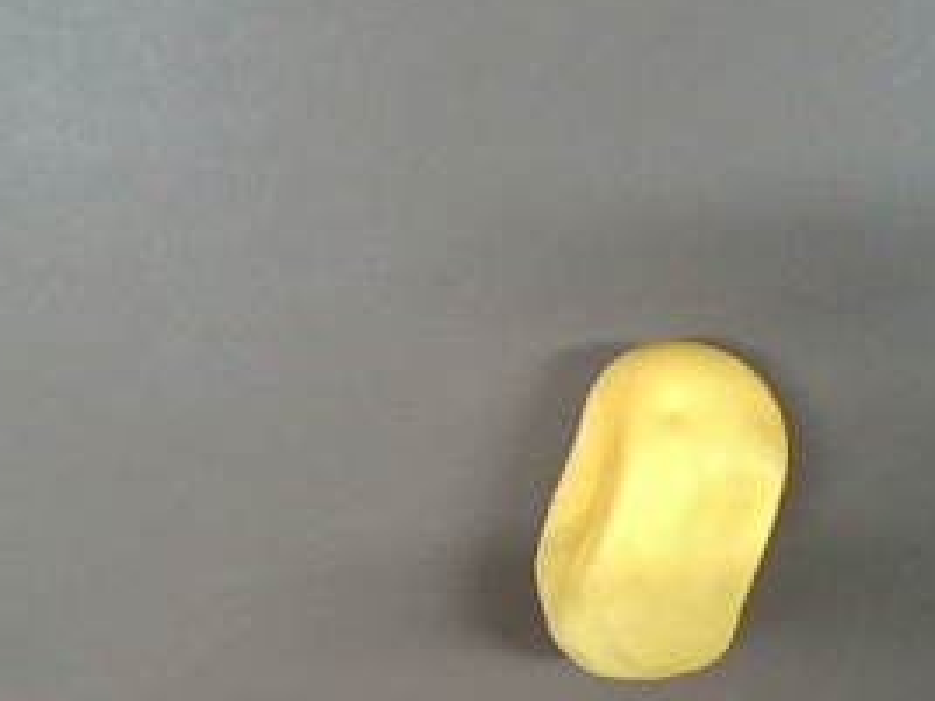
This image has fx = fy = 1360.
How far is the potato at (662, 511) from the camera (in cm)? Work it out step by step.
True size ≈ 8.6 cm
Edges: (608, 674), (716, 350)
Size in the image = √((716 − 608)² + (674 − 350)²) = 342 px
Distance = focal length × true size ÷ size in the image = 1360 × 8.6 ÷ 342 = 34.2 cm
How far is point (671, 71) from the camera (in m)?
0.35
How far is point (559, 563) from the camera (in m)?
0.34
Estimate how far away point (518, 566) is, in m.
0.39
